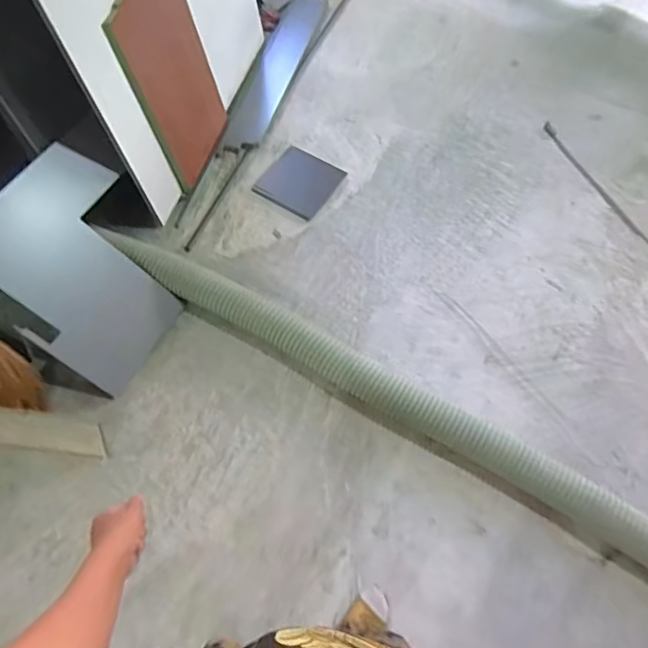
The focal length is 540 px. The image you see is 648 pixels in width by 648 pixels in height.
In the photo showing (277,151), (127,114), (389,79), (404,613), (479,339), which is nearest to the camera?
(404,613)

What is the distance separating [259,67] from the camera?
179.6 centimetres

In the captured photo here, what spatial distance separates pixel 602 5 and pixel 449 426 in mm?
1719

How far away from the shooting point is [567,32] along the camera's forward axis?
1.974 metres

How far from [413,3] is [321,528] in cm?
182.6

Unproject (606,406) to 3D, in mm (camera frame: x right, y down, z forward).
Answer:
(757, 220, 1444)

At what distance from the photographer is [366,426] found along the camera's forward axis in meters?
1.395

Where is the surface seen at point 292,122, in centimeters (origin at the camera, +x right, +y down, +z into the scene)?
(-10.2, -65.3, 174.8)

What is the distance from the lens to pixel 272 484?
130.2 centimetres

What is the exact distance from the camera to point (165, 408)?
4.463 feet

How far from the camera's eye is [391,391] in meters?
1.431

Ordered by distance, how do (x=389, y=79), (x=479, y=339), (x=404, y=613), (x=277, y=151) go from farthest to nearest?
(x=389, y=79) → (x=277, y=151) → (x=479, y=339) → (x=404, y=613)

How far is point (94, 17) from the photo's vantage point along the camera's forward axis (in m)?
1.148

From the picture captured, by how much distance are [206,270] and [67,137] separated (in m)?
0.475

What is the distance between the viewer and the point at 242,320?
1481mm

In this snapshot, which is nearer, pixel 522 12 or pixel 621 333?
pixel 621 333

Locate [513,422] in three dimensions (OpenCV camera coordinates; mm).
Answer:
(487, 253, 1385)

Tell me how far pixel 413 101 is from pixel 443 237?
0.549 meters

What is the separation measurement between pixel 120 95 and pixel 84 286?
0.491 m

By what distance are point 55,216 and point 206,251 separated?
398 mm

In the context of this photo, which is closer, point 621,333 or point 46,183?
point 46,183

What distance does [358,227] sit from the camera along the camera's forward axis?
1.641 meters

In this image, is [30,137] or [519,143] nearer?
[30,137]
